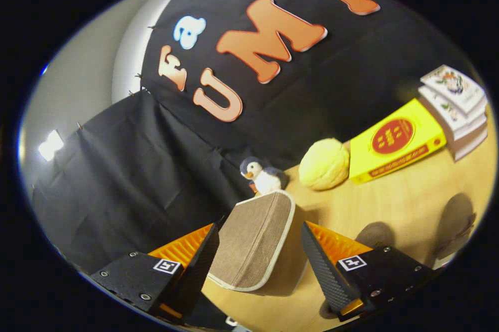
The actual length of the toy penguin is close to one hundred ninety-three millimetres.
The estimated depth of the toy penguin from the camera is six hundred twenty-six millimetres.
